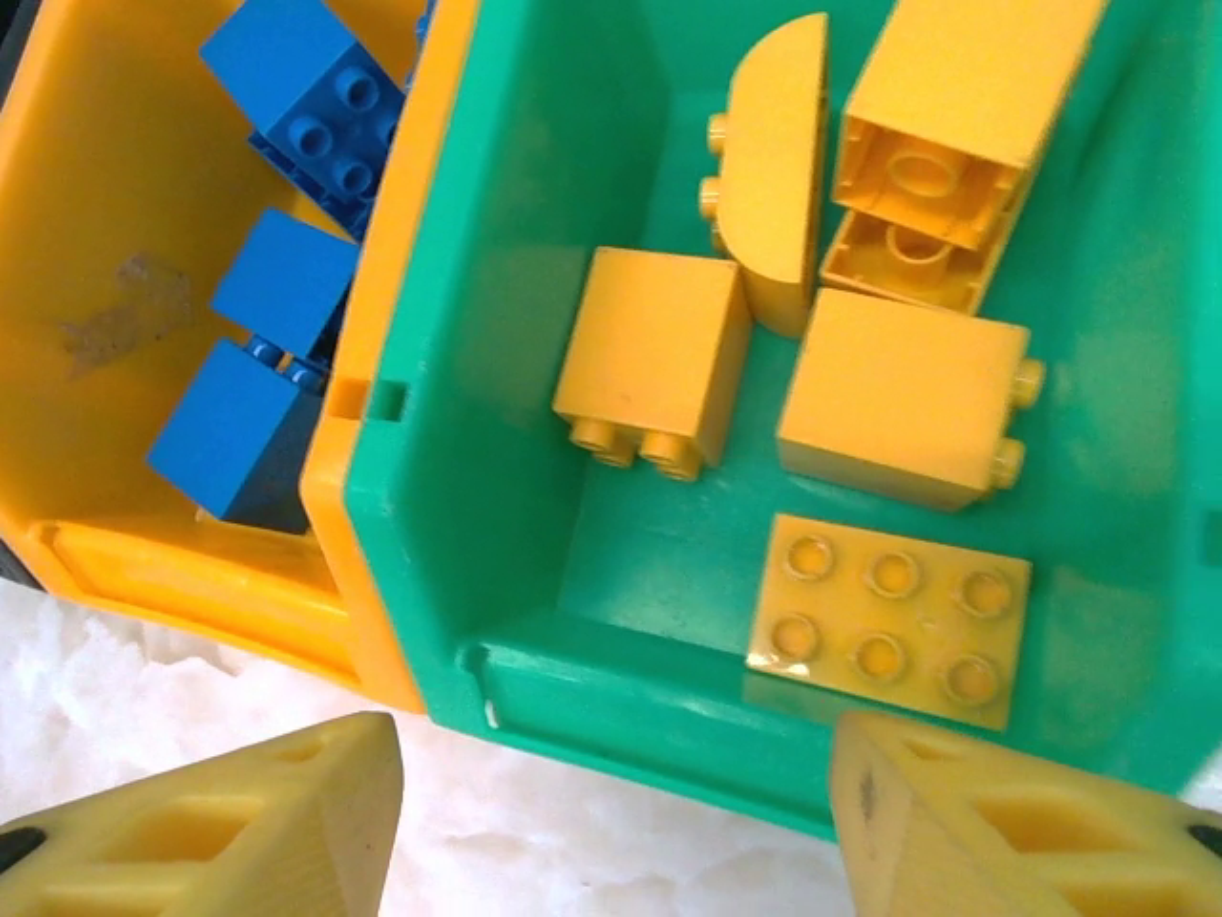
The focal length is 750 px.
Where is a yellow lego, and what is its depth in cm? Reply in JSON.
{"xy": [655, 358], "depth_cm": 15.6}
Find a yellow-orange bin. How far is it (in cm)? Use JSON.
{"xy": [138, 186], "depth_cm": 19.2}
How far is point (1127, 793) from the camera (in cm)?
6.9
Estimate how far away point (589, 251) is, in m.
0.166
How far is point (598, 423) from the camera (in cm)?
16.0
